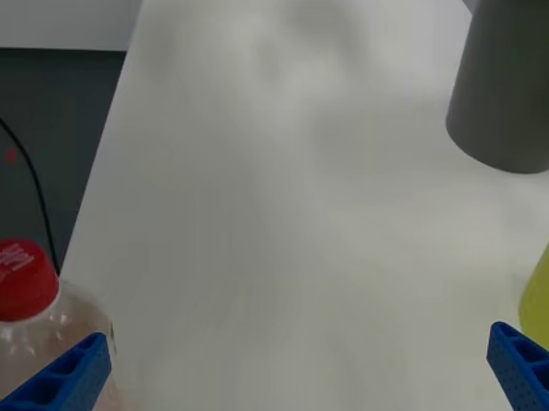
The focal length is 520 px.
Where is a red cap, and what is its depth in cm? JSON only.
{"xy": [21, 278], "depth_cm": 21.8}
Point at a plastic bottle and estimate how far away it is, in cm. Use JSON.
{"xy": [32, 316], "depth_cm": 22.7}
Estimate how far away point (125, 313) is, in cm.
43.7
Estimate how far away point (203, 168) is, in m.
0.584
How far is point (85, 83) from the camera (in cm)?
198.1
